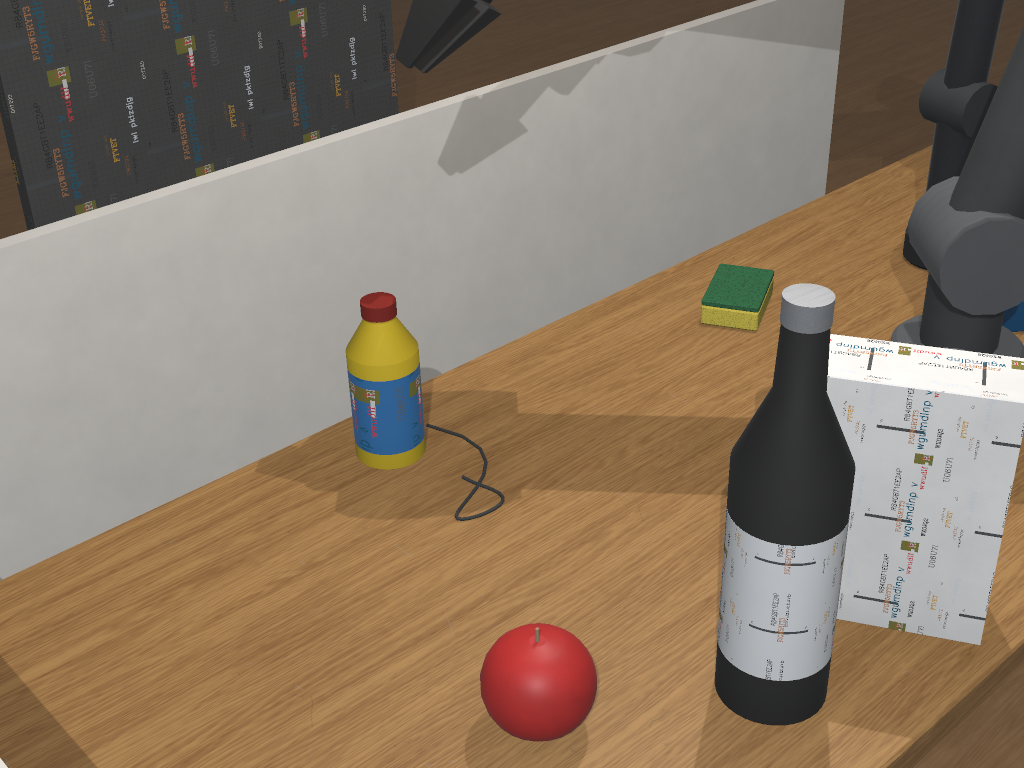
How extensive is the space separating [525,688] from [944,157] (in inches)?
32.91

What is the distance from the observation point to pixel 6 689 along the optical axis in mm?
936

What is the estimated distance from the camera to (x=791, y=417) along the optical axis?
0.79 meters

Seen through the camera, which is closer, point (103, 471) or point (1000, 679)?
point (1000, 679)

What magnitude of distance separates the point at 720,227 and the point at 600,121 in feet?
1.14

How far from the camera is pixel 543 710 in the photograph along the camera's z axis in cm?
84.2

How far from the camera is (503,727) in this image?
33.93 inches

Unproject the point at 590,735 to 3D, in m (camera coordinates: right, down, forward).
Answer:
(0.052, 0.232, 0.885)

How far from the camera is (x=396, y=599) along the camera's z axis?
1008mm

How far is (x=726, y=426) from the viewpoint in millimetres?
1201

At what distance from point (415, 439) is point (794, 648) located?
41.9 cm

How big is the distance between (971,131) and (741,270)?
0.890ft

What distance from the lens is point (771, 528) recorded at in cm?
80.8

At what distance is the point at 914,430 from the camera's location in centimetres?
87.9

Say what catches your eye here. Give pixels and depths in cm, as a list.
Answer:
- bottle (385, 387): 111.5 cm

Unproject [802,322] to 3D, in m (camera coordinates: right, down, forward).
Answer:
(0.165, -0.035, 0.759)

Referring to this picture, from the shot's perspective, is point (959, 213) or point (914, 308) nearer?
point (959, 213)
